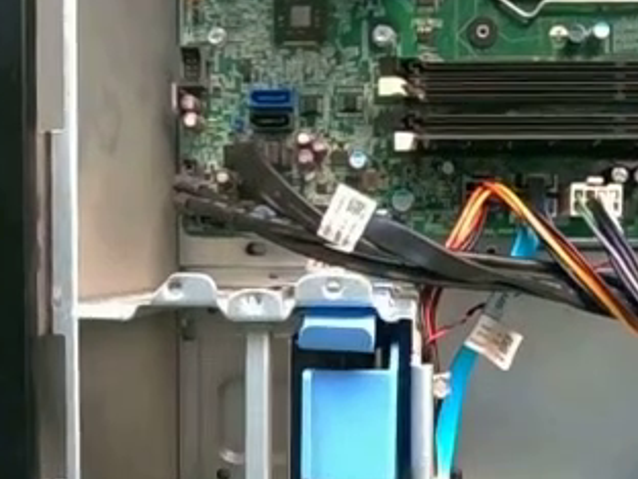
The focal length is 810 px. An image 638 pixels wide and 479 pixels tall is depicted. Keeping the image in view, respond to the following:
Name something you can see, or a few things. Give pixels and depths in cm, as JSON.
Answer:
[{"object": "blue bracket", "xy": [346, 420], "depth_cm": 18.1}, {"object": "motherboard", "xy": [528, 9], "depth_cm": 31.5}]

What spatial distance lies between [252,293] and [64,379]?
0.146 feet

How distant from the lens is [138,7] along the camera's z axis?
288 mm

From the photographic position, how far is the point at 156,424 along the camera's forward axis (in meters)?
0.312

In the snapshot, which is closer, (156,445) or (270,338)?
(270,338)

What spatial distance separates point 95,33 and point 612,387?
0.785ft

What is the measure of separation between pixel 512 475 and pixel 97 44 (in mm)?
232

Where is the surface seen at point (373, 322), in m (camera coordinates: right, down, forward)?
(0.012, 0.019, 0.181)

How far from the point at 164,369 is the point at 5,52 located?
17.5 centimetres

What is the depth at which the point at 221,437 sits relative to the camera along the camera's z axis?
340 mm

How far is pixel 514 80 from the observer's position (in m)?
0.307

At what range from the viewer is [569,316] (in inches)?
12.97

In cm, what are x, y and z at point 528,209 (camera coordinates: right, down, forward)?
(7.1, -1.0, 27.2)

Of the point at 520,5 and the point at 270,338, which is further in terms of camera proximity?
the point at 520,5

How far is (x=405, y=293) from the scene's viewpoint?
262 millimetres

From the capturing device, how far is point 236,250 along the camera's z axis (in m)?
0.338

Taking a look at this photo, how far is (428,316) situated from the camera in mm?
264

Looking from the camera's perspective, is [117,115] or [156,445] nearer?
[117,115]
